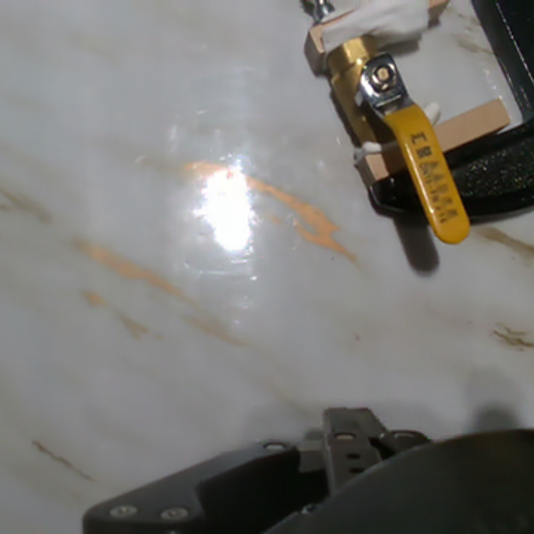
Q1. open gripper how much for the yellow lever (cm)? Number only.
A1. 1.7

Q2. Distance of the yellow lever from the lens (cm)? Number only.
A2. 31.0

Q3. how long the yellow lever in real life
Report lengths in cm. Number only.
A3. 6.8

